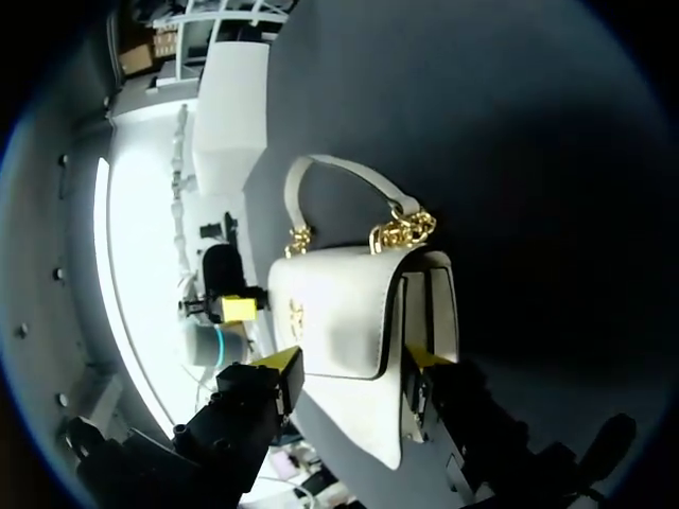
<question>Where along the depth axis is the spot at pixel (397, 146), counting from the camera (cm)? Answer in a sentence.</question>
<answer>The distance from the camera to the spot at pixel (397, 146) is 13.1 centimetres.</answer>
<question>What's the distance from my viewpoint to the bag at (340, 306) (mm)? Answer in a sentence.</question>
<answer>In camera coordinates, the bag at (340, 306) has a depth of 114 millimetres.</answer>
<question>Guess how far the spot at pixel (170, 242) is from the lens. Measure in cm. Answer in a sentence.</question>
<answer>The distance from the camera to the spot at pixel (170, 242) is 147.3 centimetres.</answer>
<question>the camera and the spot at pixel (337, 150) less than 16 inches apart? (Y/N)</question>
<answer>Y</answer>
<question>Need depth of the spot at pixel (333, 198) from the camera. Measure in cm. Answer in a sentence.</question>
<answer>The distance between the lens and the spot at pixel (333, 198) is 20.5 centimetres.</answer>
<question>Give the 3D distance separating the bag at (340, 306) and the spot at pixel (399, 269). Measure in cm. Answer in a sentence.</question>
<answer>The distance of the bag at (340, 306) from the spot at pixel (399, 269) is about 4.0 centimetres.</answer>
